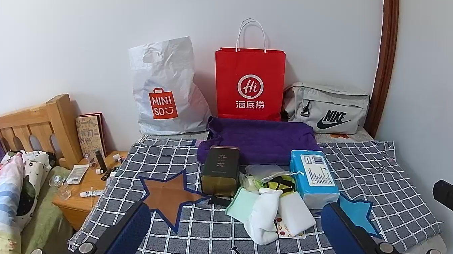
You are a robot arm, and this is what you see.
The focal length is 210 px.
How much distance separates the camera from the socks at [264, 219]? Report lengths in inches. 14.1 in
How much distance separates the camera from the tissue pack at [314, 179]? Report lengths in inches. 17.1 in
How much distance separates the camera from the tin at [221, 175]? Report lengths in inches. 17.2 in
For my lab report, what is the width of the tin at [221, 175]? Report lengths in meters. 0.078 m
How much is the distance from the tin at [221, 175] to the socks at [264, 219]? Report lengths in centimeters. 13.4 cm
